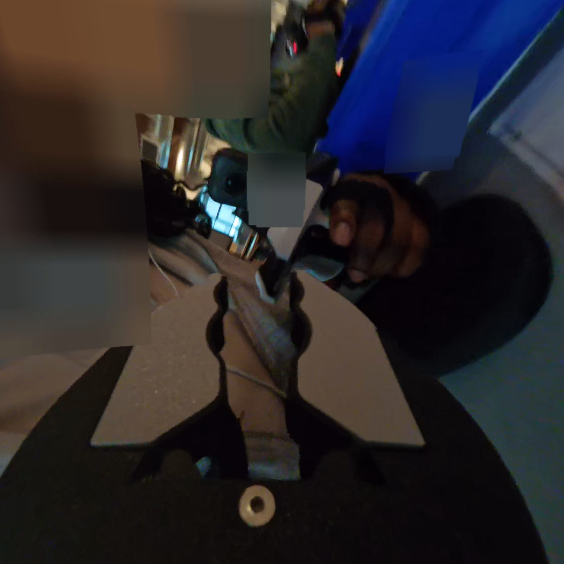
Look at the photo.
What's the 3D distance point (163, 251) to point (510, 365)?
29.5 centimeters
Quick one: point (308, 348) or point (334, 24), which is farther out from the camera?
point (334, 24)
Who's closer to the camera, point (402, 340) or point (163, 251)?
point (402, 340)
Could you estimate how much farther point (510, 365) is from the camera than point (96, 447)?
11.1 centimeters
